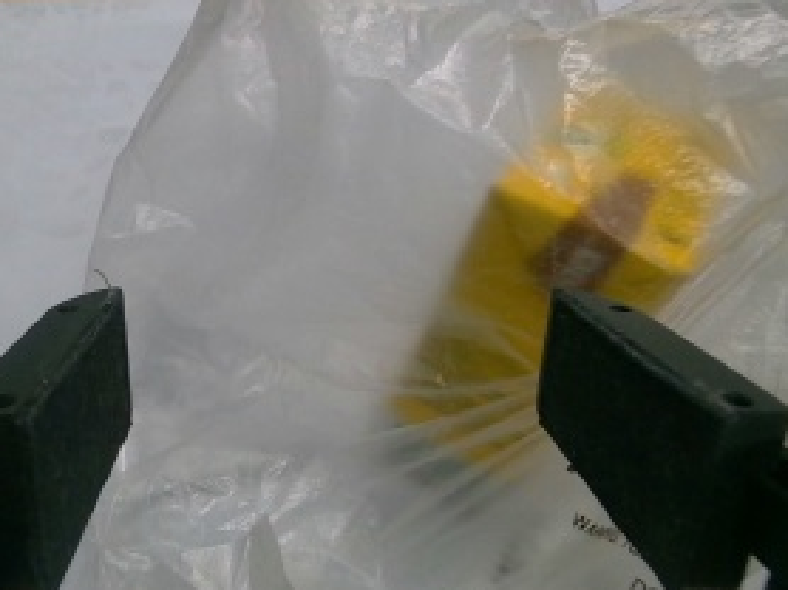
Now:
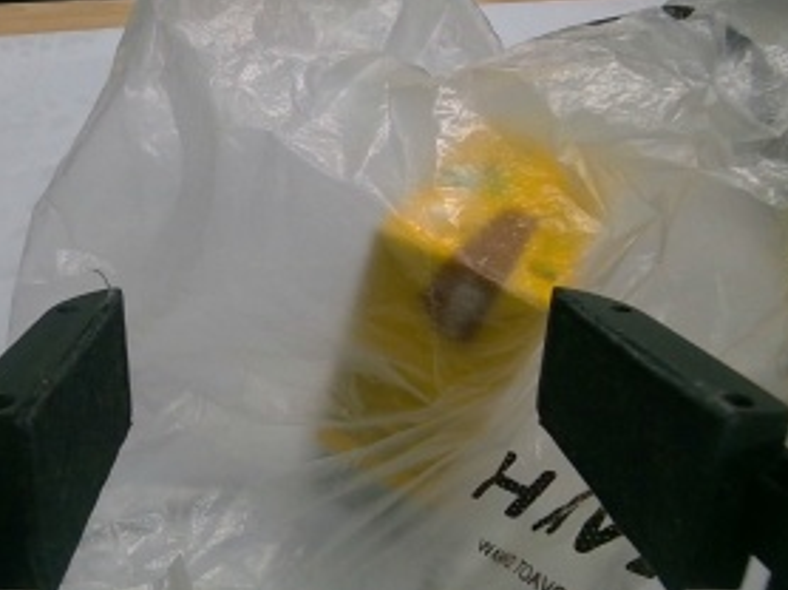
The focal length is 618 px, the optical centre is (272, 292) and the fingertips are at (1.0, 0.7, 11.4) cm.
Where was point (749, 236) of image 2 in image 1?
out of view
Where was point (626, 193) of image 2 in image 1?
[770, 156]
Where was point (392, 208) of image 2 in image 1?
[519, 163]
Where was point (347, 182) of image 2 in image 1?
[472, 135]
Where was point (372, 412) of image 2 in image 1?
[463, 380]
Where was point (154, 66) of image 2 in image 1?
[254, 14]
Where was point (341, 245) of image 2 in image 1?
[457, 201]
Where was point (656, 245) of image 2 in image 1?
out of view
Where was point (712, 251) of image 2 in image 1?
out of view
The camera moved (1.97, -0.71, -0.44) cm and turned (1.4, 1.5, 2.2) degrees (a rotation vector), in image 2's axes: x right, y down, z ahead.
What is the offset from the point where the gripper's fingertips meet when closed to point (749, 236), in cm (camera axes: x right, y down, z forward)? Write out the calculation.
In image 1: out of view, so can't triangulate
Depth ≈ 12.3 cm
Right of the camera = (x − centre x) × depth ÷ focal length = (749 − 272) × 12.3 ÷ 618 = 9.5 cm
Down from the camera = (y − centre y) × depth ÷ focal length = (236 − 292) × 12.3 ÷ 618 = -1.1 cm
From the fingertips = (right, down, depth) − fingertips = (9.5, -1.1, 12.3) − (1.0, 0.7, 11.4) = (8.5, -1.8, 0.9) cm
Between the fingers? no
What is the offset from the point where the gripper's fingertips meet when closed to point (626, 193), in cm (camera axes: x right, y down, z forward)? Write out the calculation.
In image 1: (770, 156)
Lens distortion: small
Without the rotation = (770, 156) rotated by (-1.4, -1.5, -2.2) degrees = (736, 156)
Shift in x = 736 − 626 = 110 px
Pixels from centre = 736 − 272 = 464 px
Depth = (focal length × move right − pixels from centre × move ahead) ÷ shift = (618 × 1.97 − 464 × (-0.44)) ÷ 110 = (1217.46 − (-204.16)) ÷ 110 = 1421.62 ÷ 110 = 12.9 cm
Right of the camera = (x − centre x) × depth ÷ focal length = (626 − 272) × 12.9 ÷ 618 = 7.4 cm
Down from the camera = (y − centre y) × depth ÷ focal length = (193 − 292) × 12.9 ÷ 618 = -2.1 cm
From the fingertips = (right, down, depth) − fingertips = (7.4, -2.1, 12.9) − (1.0, 0.7, 11.4) = (6.4, -2.8, 1.5) cm
Between the fingers? no
